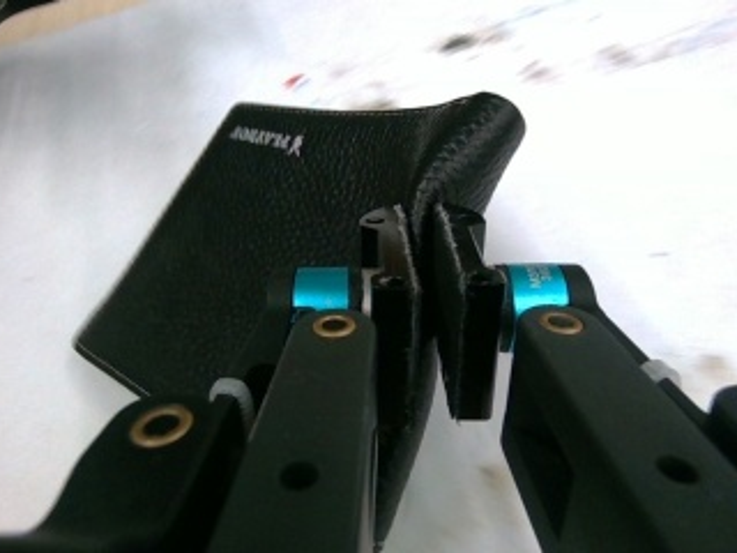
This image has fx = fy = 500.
Along the camera's viewing axis, the surface at x=312, y=79 is 23.5 cm out.
Along the camera's viewing axis, the surface at x=58, y=240 is 19.1 cm out.
Along the camera's viewing axis, the surface at x=44, y=415 is 14.9 cm out.
Along the camera's viewing axis, the surface at x=434, y=47 is 23.9 cm out.
Along the camera's viewing axis, the surface at x=586, y=173 is 18.0 cm out.
Along the camera's viewing axis, the surface at x=298, y=279 is 9.0 cm out.
